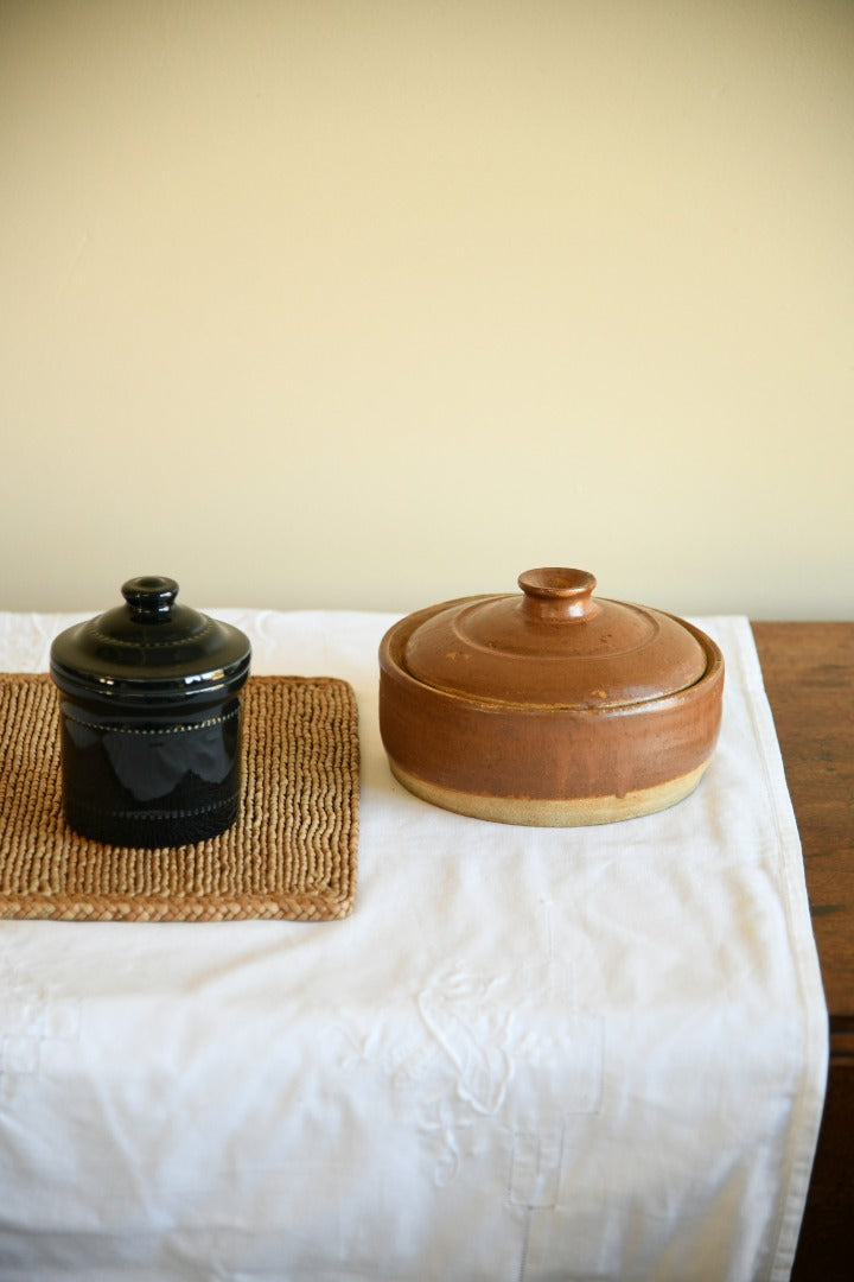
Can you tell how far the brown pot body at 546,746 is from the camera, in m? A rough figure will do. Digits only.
1.15

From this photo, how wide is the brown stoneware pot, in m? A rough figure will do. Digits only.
0.22

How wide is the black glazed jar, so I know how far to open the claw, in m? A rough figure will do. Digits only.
0.11

